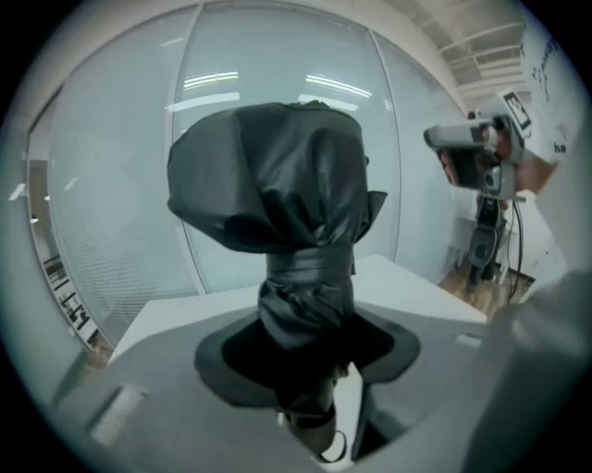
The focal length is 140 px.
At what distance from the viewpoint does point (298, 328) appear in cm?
8.4

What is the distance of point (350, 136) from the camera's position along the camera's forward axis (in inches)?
3.35

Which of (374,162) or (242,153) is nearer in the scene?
(242,153)

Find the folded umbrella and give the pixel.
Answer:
(277, 175)

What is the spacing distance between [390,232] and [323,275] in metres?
0.895

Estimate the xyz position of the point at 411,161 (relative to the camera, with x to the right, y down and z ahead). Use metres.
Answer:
(0.758, -0.505, 0.722)

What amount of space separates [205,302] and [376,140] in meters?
1.147

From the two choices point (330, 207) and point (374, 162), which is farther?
point (374, 162)

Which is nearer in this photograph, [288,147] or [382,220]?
[288,147]

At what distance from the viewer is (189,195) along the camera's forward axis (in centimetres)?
8.4

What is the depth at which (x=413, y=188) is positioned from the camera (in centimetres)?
76.7

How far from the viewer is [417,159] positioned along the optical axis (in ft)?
2.440

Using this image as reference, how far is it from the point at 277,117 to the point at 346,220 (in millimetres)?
89

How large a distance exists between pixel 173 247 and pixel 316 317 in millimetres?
629

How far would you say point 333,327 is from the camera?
0.085m

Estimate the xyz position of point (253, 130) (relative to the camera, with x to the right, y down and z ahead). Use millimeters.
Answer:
(-32, -75, 83)

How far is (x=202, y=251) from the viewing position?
50.0 centimetres

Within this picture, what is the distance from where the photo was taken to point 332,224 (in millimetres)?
87
